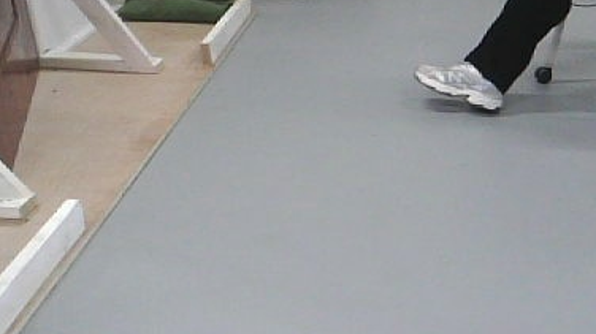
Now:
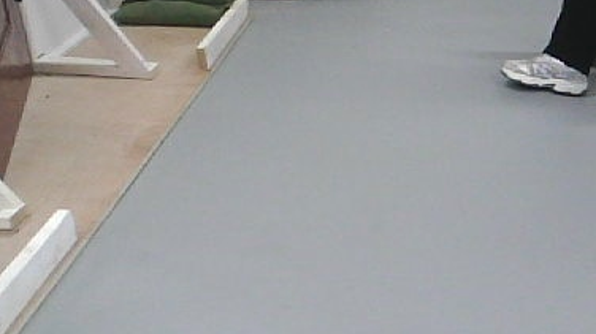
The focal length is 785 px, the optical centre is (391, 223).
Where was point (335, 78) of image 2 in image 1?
[337, 73]
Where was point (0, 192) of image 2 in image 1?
[10, 182]
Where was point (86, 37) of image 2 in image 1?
[92, 32]
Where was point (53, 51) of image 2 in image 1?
[59, 46]
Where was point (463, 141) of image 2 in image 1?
[464, 135]
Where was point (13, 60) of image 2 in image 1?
[20, 55]
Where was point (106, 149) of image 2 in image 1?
[113, 142]
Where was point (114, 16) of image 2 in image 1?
[120, 12]
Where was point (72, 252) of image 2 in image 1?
[80, 241]
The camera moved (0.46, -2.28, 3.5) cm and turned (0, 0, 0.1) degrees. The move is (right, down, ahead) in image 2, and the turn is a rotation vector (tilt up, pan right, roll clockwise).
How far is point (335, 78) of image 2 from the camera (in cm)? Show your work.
In image 1: (337, 73)
Lens distortion: small
Corrected for the turn = (337, 73) rotated by (0, 0, -0.1) degrees = (337, 73)
Disparity in y = 73 - 78 = -5 px, too small to triangulate
Estimated depth ≈ 274.5 cm
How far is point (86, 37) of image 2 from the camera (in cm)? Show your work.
In image 1: (92, 32)
Lens distortion: small
Corrected for the turn = (92, 32) rotated by (0, 0, -0.1) degrees = (92, 33)
Disparity in x = 92 - 86 = 6 px, too small to triangulate
Estimated depth ≈ 297.7 cm
